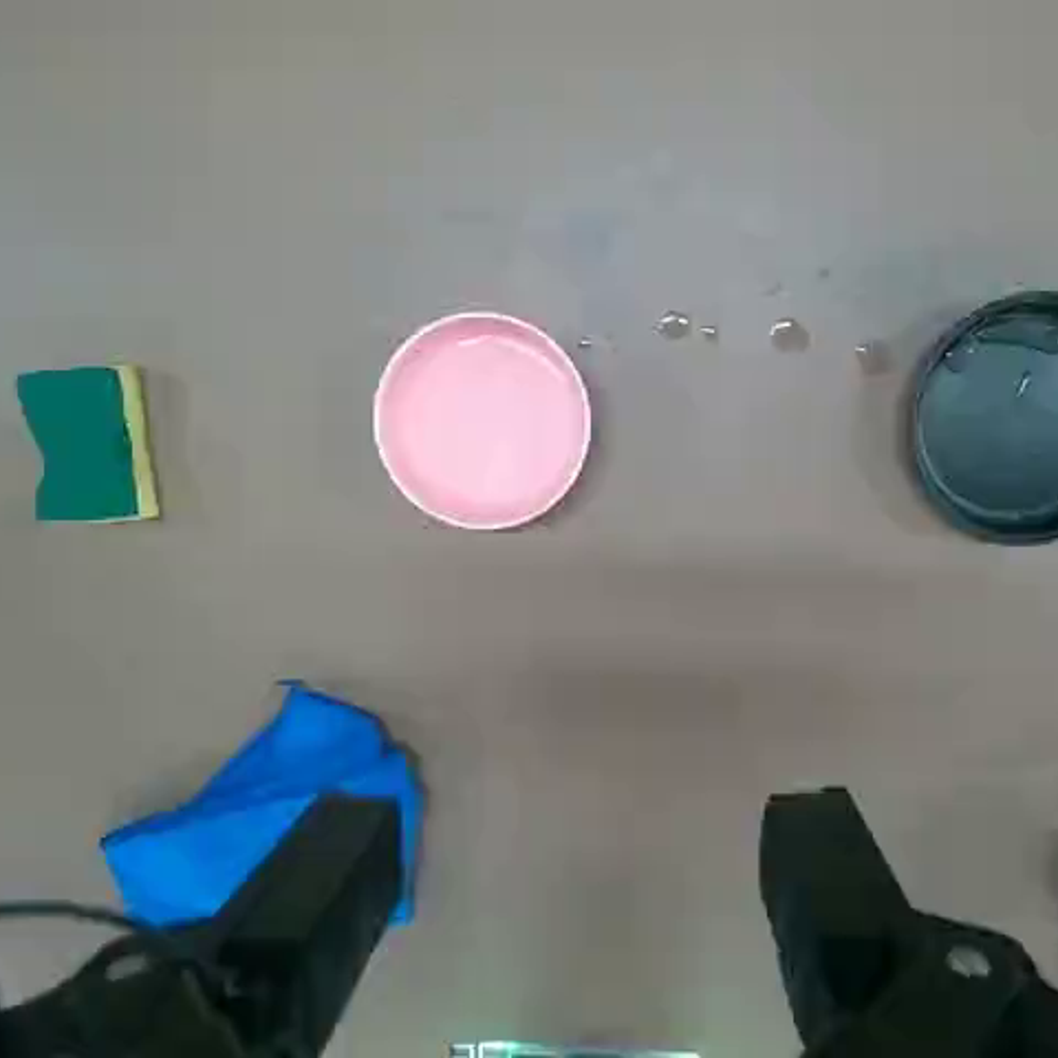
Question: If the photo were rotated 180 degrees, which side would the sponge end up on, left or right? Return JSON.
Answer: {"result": "right"}

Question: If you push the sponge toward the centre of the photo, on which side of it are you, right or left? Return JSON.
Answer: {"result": "left"}

